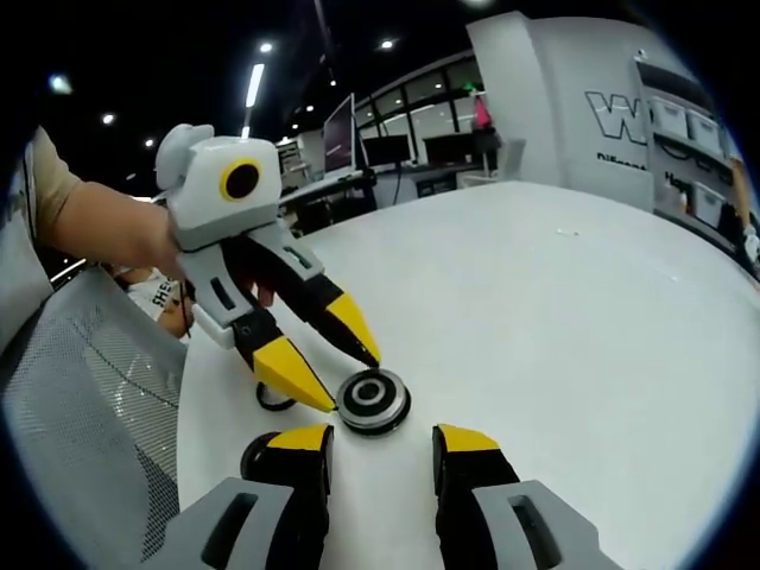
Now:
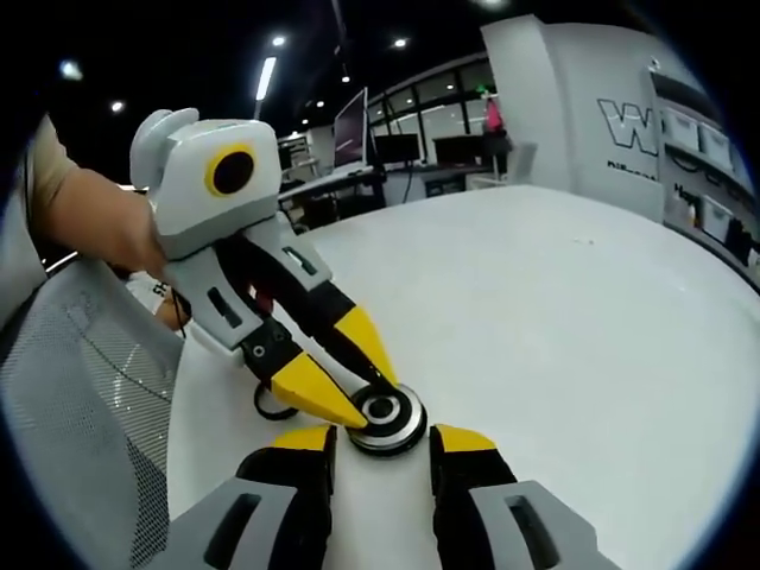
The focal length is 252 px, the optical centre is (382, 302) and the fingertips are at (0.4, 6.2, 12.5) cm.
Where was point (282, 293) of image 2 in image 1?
[281, 286]
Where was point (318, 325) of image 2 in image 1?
[312, 310]
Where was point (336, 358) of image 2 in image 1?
[328, 338]
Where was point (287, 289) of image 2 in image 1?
[287, 280]
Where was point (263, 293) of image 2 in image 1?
[265, 288]
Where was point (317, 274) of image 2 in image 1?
[312, 268]
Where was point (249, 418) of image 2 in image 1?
[252, 409]
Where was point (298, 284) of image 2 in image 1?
[296, 275]
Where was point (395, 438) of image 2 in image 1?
[381, 417]
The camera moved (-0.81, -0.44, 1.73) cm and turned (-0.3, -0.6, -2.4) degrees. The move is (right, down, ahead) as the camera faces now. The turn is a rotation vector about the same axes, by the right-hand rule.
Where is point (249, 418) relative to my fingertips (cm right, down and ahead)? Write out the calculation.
Match in image 1: (252, 409)
Lens distortion: too large to triangulate
Depth by eye ≈ 14.3 cm
Right of the camera ≈ -9.2 cm
Down from the camera ≈ 8.0 cm
Offset = (right, down, depth) − fingertips = (-9.2, 8.0, 14.3) − (0.4, 6.2, 12.5) = (-9.6, 1.8, 1.8) cm
Between the fingers? no
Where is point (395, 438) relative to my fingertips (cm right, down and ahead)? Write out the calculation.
Match in image 1: (381, 417)
Lens distortion: too large to triangulate
Depth by eye ≈ 10.8 cm
Right of the camera ≈ 0.6 cm
Down from the camera ≈ 6.5 cm
Offset = (right, down, depth) − fingertips = (0.6, 6.5, 10.8) − (0.4, 6.2, 12.5) = (0.2, 0.3, -1.7) cm
Between the fingers? yes
